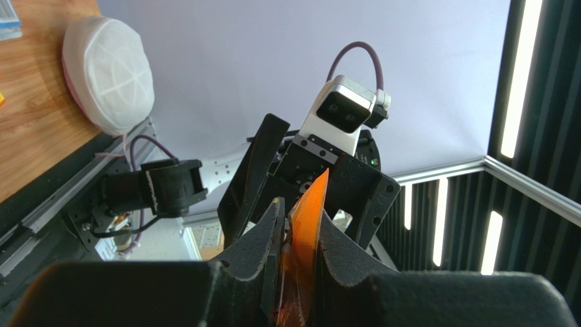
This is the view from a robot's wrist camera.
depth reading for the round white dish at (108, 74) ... 43.4 cm
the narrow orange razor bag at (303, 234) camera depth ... 9.8 cm
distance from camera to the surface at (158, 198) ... 44.7 cm
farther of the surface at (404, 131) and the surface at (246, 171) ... the surface at (404, 131)
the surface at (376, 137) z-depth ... 84.5 cm
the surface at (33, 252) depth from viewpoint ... 33.2 cm
